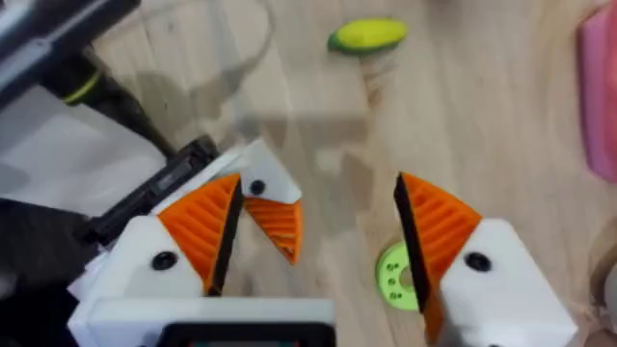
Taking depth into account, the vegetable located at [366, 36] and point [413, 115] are 11.5cm apart.
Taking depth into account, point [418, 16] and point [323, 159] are 20.7cm apart.
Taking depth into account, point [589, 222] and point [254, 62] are 50.4cm apart.
